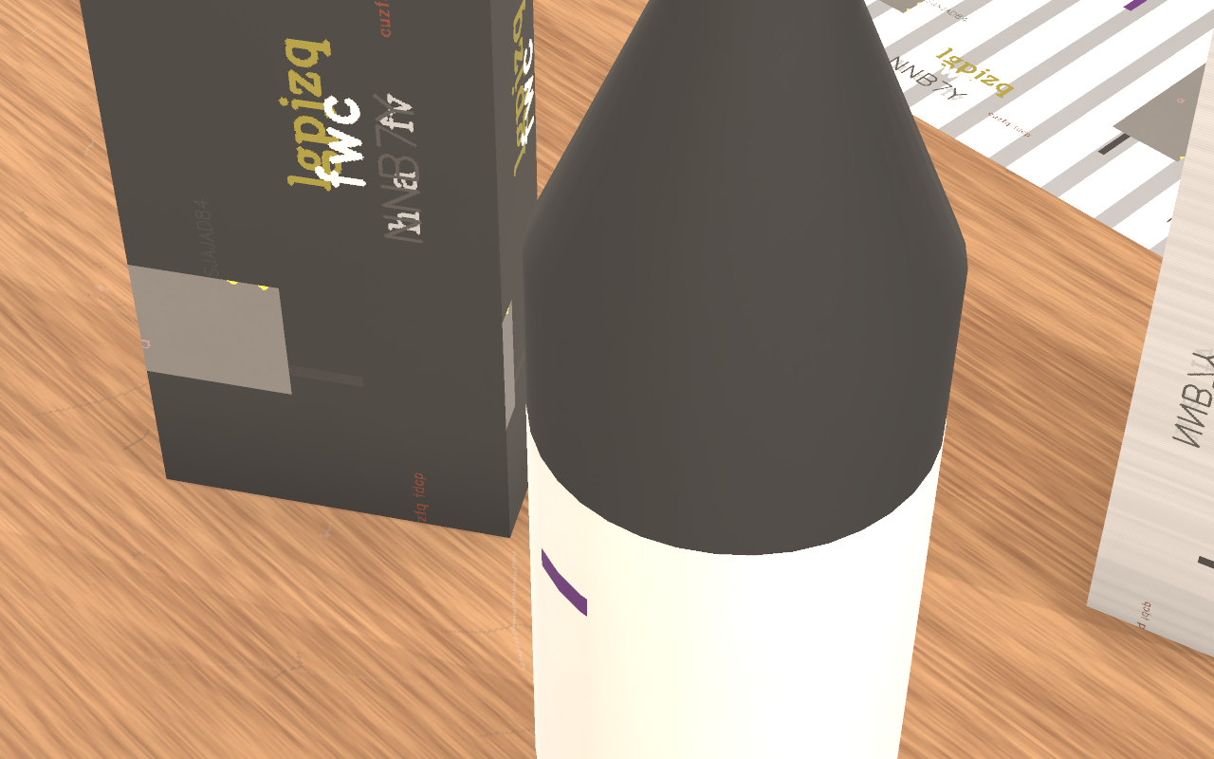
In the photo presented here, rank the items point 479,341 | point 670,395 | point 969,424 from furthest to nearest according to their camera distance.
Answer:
point 969,424 → point 479,341 → point 670,395

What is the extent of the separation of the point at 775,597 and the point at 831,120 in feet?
0.295

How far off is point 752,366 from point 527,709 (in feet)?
0.700

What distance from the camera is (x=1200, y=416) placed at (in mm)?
523

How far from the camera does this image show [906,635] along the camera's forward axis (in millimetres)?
434

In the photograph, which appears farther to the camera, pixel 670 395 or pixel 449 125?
pixel 449 125

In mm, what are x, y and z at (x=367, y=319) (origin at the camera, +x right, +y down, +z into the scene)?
(-58, -15, 554)

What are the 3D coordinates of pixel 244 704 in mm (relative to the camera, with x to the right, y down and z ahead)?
(-88, 79, 557)

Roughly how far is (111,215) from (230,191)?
0.553 feet

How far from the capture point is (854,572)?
1.316ft

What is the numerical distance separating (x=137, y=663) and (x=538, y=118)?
0.243 metres

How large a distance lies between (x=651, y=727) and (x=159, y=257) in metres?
0.198

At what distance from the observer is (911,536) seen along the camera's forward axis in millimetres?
410

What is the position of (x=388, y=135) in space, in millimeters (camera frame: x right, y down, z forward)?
(-49, -55, 514)

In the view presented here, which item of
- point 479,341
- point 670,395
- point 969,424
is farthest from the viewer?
point 969,424

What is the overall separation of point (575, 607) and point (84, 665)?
0.193m

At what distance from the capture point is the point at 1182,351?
515 millimetres

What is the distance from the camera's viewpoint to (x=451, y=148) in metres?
0.512

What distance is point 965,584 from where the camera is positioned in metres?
0.586

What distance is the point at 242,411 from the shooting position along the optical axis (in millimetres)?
586

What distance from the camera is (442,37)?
49.2 cm

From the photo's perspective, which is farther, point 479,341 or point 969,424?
point 969,424
